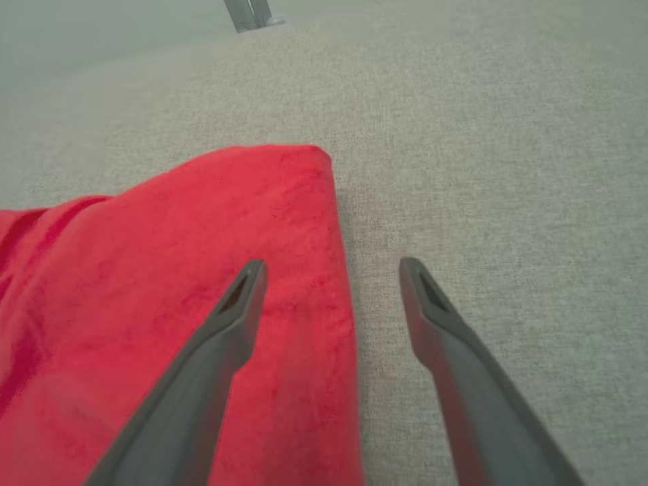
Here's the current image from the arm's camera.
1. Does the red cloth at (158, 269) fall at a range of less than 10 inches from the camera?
Yes.
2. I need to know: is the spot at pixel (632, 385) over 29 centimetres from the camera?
No.
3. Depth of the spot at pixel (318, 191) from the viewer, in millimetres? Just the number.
143
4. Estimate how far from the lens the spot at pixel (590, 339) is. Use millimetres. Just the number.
133
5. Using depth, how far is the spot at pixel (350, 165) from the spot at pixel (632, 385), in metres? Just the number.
0.160
